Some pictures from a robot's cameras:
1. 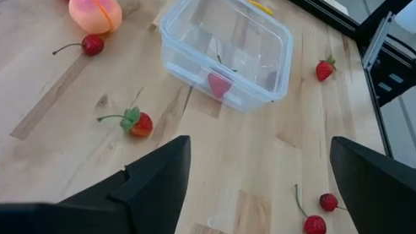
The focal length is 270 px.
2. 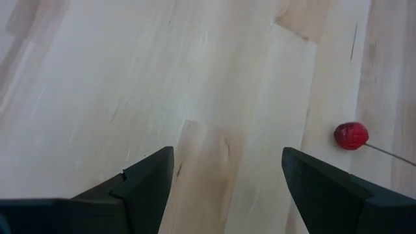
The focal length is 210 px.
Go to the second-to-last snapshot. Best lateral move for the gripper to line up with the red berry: right.
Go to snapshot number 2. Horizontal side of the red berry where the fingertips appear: left
